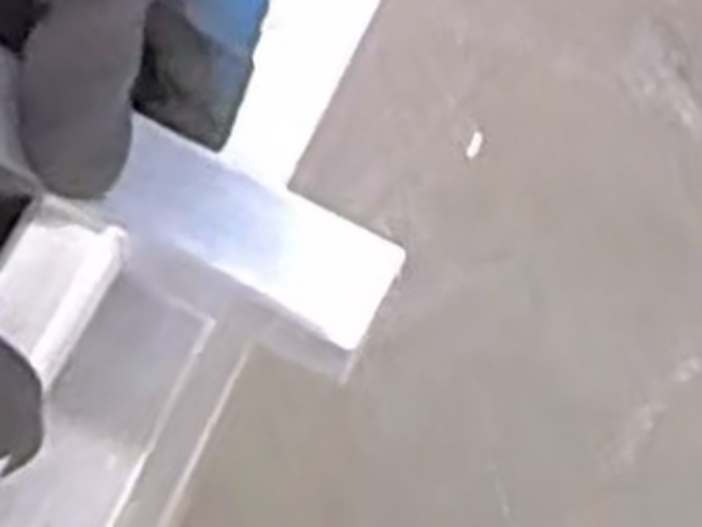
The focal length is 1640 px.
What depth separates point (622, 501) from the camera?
108.1 centimetres

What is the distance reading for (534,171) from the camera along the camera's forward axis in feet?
3.70

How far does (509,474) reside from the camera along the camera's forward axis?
1.09 m

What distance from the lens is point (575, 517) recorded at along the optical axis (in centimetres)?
107.9

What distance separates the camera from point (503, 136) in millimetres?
1132

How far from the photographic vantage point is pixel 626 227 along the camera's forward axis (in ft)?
3.69

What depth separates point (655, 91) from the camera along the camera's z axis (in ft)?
3.80

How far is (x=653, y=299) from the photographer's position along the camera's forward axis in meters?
1.12

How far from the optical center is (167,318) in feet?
1.54

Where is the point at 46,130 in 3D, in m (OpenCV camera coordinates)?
(-0.074, -0.032, 0.395)
